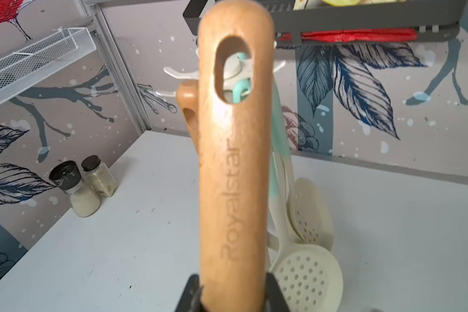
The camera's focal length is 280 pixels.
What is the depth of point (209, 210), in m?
0.076
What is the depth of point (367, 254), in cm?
48.3
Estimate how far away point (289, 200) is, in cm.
34.5
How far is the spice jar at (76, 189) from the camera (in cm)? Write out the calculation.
Actual size ≈ 13.9 cm
Edges: (58, 165), (94, 212)
Size in pixels = √((94 - 58)² + (212 - 165)²) = 59 px
Distance = focal length · actual size / size in pixels = 280 · 13.9 / 59 = 66.0 cm
